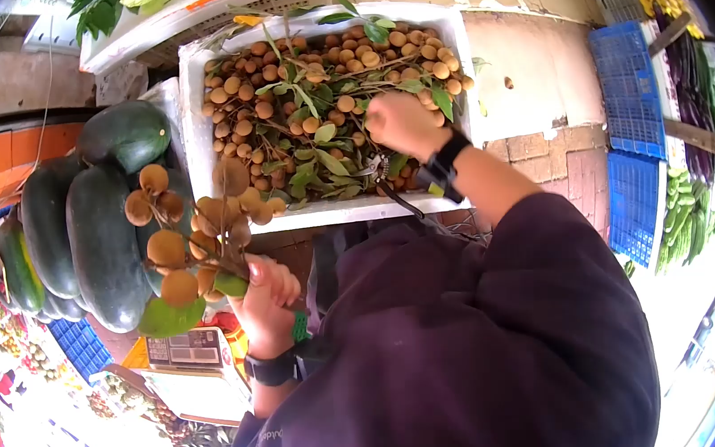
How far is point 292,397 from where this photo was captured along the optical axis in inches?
7.55

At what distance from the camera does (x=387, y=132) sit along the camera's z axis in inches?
12.48

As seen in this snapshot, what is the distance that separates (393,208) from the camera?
1.489 feet

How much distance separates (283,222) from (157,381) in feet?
2.016

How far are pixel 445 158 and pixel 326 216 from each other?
8.98 inches

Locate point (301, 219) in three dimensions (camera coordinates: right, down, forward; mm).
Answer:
(-90, -6, 439)

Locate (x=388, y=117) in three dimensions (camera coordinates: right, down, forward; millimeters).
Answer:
(38, -127, 309)

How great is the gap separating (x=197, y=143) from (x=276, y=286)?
34.5 centimetres

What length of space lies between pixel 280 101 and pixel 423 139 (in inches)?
11.79

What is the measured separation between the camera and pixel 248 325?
0.692ft

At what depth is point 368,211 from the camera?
453mm

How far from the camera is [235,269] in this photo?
0.643ft

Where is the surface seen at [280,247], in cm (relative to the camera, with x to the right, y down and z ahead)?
(-29.4, 9.0, 102.1)

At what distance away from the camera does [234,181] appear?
17.4cm

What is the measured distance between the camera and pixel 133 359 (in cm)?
90.6

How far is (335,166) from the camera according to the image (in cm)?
46.3

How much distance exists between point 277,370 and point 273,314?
68 mm
